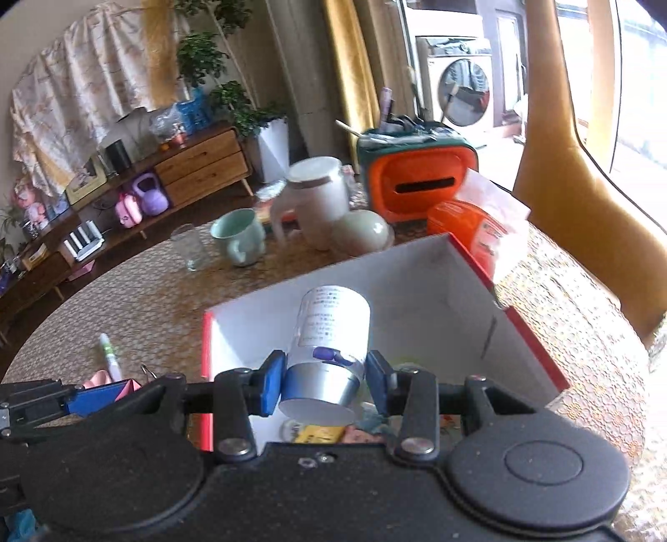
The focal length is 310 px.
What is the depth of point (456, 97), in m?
1.555
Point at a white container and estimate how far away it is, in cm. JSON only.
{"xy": [323, 379], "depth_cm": 11.5}
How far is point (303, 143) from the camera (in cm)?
192.2
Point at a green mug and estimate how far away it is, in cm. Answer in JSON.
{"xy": [239, 236], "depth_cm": 47.2}
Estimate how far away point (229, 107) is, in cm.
158.3
